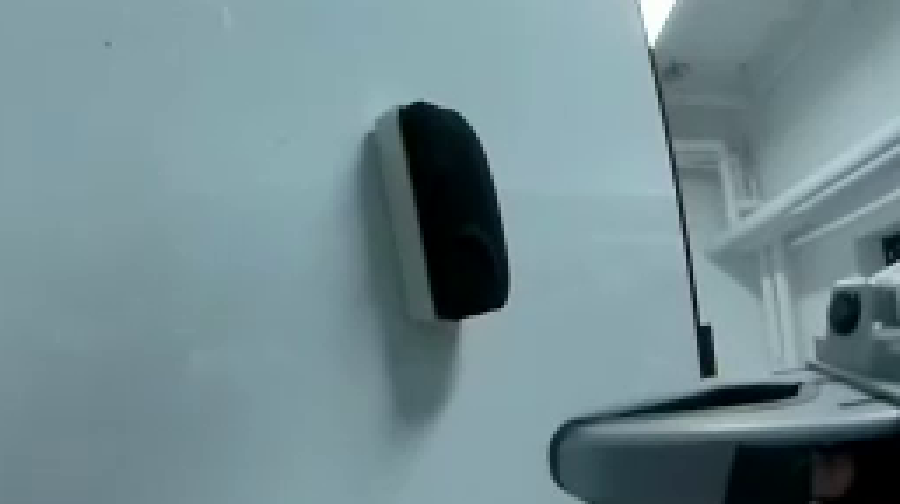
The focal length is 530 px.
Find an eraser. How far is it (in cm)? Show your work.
Location: (446, 211)
Edge pixels: (420, 104), (466, 317)
Size in pixels = √((466 − 420)² + (317 − 104)²) = 218 px
Actual size ≈ 9.9 cm
Depth = focal length × actual size / size in pixels = 530 × 9.9 / 218 = 24.1 cm
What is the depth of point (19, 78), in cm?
14.1
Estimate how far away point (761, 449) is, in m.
0.116
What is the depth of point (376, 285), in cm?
23.5
